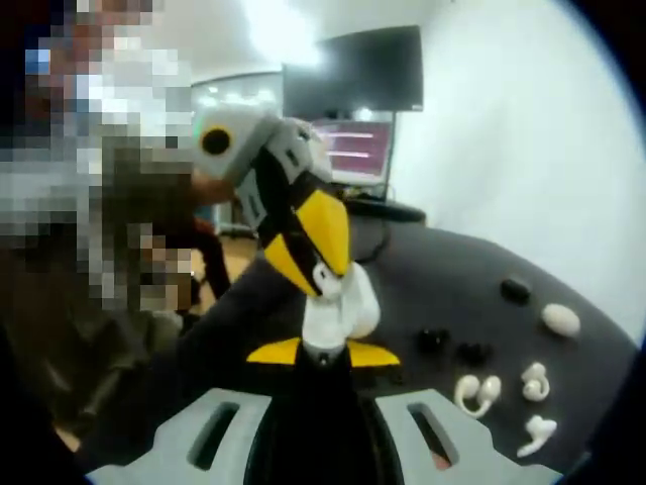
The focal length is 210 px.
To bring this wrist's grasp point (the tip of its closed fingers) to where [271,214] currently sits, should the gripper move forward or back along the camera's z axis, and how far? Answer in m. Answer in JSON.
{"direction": "forward", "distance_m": 0.023}

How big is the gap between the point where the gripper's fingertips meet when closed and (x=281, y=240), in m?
0.068

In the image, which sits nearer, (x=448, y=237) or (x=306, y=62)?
(x=448, y=237)

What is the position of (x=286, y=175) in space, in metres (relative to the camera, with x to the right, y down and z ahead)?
(-0.026, -0.047, 0.141)

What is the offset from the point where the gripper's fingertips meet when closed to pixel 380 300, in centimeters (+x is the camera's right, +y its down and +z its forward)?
(4.0, -0.4, 5.7)

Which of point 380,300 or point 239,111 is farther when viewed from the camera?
point 380,300

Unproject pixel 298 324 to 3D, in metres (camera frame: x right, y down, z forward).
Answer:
(-0.017, 0.056, 0.140)

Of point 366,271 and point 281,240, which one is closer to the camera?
point 281,240

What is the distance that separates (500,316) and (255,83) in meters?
3.098

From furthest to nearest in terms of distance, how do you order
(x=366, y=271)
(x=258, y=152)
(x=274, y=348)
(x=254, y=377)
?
(x=366, y=271)
(x=258, y=152)
(x=274, y=348)
(x=254, y=377)

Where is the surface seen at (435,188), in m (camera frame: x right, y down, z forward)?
(0.686, -0.336, 1.153)

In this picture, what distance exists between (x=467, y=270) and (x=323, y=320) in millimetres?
298

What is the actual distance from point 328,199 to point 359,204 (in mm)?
1233

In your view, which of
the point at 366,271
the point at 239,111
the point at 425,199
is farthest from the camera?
the point at 425,199

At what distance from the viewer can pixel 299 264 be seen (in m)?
0.128

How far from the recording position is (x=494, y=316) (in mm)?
157

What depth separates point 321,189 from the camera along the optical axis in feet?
0.394

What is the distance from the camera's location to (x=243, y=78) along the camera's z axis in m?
2.078

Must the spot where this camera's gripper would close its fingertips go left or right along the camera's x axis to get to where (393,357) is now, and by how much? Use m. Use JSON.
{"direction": "right", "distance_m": 0.019}

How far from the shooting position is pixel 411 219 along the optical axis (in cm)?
131.5

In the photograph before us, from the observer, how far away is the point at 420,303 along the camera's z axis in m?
0.182

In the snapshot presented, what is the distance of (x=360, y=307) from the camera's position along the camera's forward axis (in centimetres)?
9.0

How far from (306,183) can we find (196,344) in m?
0.120

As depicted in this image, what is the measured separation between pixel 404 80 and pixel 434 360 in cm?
72.6

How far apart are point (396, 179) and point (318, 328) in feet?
7.053

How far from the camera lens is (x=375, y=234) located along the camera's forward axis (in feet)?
1.459

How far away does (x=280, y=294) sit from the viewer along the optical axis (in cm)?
17.6
